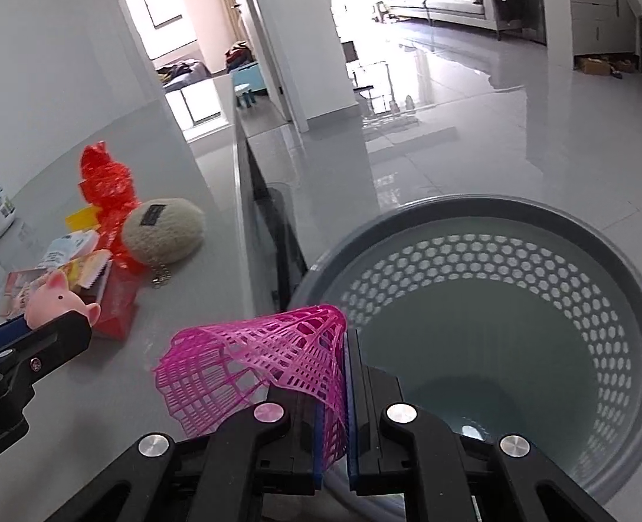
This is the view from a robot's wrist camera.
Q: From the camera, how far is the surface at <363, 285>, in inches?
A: 11.9 in.
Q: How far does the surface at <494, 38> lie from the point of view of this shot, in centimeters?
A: 337.7 cm.
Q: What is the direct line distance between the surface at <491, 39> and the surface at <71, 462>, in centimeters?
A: 472.8 cm.
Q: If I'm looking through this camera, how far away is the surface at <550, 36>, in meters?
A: 2.339 m.
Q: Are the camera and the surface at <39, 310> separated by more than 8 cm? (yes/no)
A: Yes.
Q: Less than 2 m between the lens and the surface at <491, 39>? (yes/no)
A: No.
